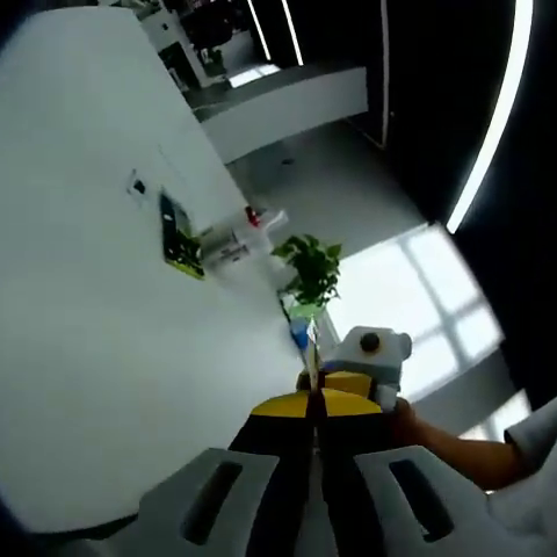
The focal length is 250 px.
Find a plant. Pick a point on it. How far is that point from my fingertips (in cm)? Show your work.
Where the fingertips would meet: pixel (305, 373), depth ≈ 12.4 cm
Plant: pixel (315, 260), depth ≈ 118.4 cm
Forward = object depth − fingertip depth = 118.4 − 12.4 = 106.0 cm
Right of the fingertips ≈ 2.4 cm
Down from the fingertips ≈ -13.9 cm
Total distance = √(forward² + right² + down²) = √(106.0² + 2.4² + (-13.9)²) = 106.9 cm
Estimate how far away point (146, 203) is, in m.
0.301
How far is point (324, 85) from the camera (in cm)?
224.3
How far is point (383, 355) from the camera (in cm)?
24.6
